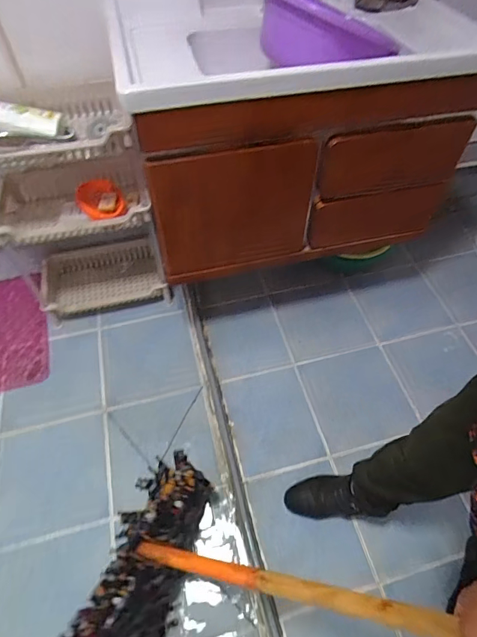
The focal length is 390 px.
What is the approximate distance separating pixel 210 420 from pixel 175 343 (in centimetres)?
29.5

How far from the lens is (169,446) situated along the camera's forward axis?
111.9 centimetres

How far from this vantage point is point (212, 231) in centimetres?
97.0

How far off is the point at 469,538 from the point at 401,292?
808 millimetres

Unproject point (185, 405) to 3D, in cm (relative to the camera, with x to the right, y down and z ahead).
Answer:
(-15.7, 25.9, 119.7)

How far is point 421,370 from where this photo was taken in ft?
4.142

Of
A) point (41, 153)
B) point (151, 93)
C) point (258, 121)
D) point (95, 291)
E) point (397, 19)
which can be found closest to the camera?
point (151, 93)

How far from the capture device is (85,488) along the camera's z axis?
1067 millimetres

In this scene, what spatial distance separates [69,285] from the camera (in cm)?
138.5

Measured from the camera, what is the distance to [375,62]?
0.731m

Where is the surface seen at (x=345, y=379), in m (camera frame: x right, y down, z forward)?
(0.341, 0.194, 1.259)

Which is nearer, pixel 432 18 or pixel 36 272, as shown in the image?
pixel 432 18

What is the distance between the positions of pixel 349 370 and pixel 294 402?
21.6 cm

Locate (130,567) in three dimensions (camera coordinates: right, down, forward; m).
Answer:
(-0.201, 0.460, 0.748)

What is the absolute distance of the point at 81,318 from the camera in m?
1.352

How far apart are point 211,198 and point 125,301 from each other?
0.608 metres

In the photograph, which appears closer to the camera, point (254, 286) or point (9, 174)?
point (9, 174)

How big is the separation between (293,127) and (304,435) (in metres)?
0.815

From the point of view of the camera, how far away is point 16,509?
103.5 cm

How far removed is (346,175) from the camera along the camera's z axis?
0.931m

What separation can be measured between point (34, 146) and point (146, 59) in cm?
40.3

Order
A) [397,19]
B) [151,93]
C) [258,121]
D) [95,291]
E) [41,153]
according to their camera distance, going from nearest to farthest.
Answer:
[151,93] → [258,121] → [41,153] → [397,19] → [95,291]

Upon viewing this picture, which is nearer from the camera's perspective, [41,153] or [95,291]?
[41,153]
